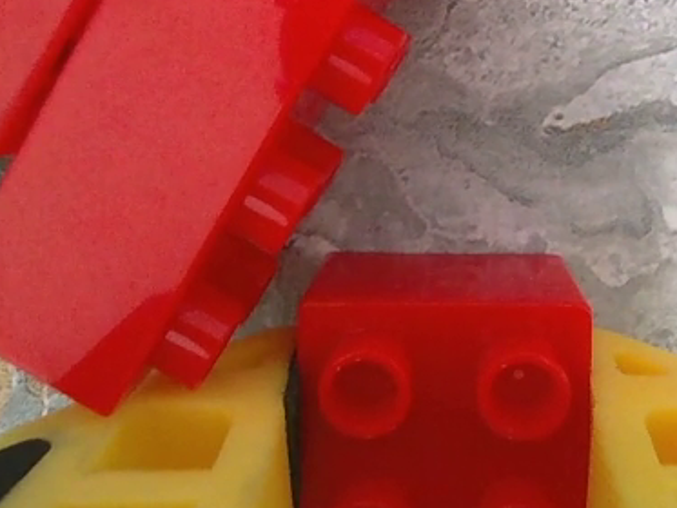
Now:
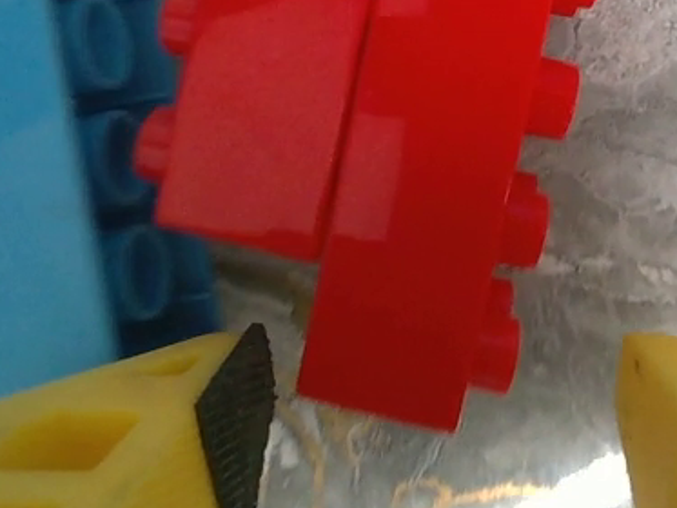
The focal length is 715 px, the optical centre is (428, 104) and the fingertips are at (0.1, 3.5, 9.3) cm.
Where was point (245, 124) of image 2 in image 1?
out of view
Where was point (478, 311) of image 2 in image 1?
[179, 282]
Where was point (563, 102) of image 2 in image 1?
[375, 67]
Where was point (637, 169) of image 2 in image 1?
[463, 186]
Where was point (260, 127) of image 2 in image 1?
out of view
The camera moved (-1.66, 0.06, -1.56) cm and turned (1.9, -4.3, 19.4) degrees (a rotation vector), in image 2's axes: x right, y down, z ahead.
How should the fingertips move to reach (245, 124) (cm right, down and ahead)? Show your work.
Same point in image 1: out of view, so can't triangulate
Depth ≈ 8.0 cm
Right of the camera = (x - centre x) * depth / focal length = (245 - 428) * 8.0 / 715 = -2.0 cm
Down from the camera = (y - centre y) * depth / focal length = (124 - 104) * 8.0 / 715 = 0.2 cm
From the fingertips = (right, down, depth) - fingertips = (-2.0, 0.2, 8.0) - (0.1, 3.5, 9.3) = (-2.1, -3.3, -1.3) cm
Would closing now pinch that exact spot? no
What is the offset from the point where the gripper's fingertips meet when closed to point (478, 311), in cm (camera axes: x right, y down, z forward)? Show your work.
Same point in image 1: (179, 282)
Lens distortion: small
Corrected for the turn = (179, 282) rotated by (-1.9, 4.3, -19.4) degrees = (310, 367)
Parallax in x = 310 - 478 = -168 px
Pixels from centre = 310 - 428 = -118 px
Depth = (focal length * move right - pixels from centre * move ahead) / parallax = (715 * (-1.66) - (-118) * (-1.56)) / (-168) = (-1186.9 - 184.08) / (-168) = -1370.98 / (-168) = 8.2 cm
Right of the camera = (x - centre x) * depth / focal length = (478 - 428) * 8.2 / 715 = 0.6 cm
Down from the camera = (y - centre y) * depth / focal length = (311 - 104) * 8.2 / 715 = 2.4 cm
From the fingertips = (right, down, depth) - fingertips = (0.6, 2.4, 8.2) - (0.1, 3.5, 9.3) = (0.5, -1.1, -1.1) cm
Would closing now pinch that exact spot? maybe
